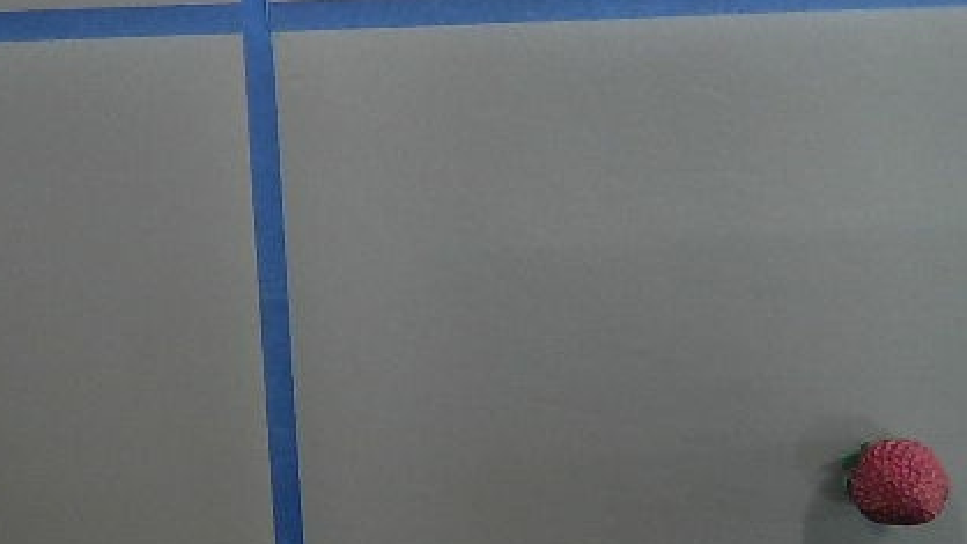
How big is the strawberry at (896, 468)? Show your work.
Actual size ≈ 3.0 cm
Edges: (896, 438), (896, 524)
Size in pixels = 524 - 438 = 86 px
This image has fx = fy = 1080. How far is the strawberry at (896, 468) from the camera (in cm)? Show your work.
Distance from the camera = focal length * actual size / size in pixels = 1080 * 3.0 / 86 = 37.7 cm
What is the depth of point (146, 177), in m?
0.358
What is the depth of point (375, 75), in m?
0.362
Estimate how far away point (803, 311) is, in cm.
37.9
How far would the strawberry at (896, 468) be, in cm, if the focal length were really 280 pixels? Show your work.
Distance from the camera = focal length * actual size / size in pixels = 280 * 3.0 / 86 = 9.8 cm
